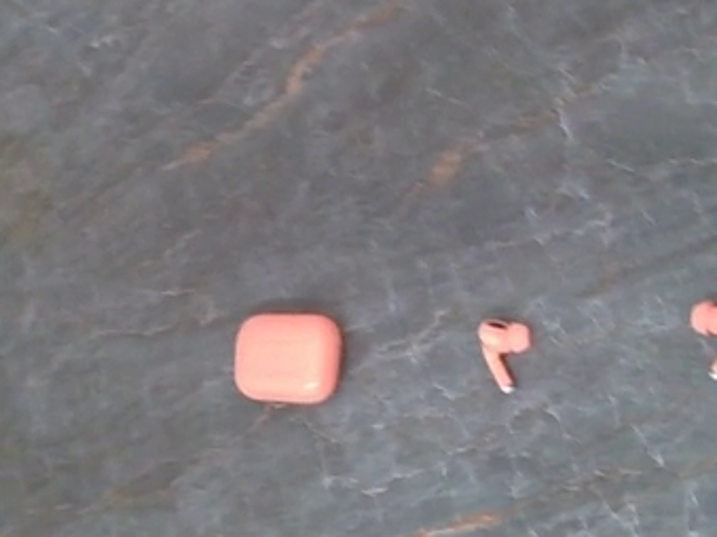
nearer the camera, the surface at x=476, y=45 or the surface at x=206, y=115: The surface at x=476, y=45
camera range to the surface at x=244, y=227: 467 millimetres
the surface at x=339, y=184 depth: 441 millimetres
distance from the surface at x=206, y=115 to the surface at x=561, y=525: 309 millimetres
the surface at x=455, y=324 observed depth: 390 millimetres
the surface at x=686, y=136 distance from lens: 356 millimetres
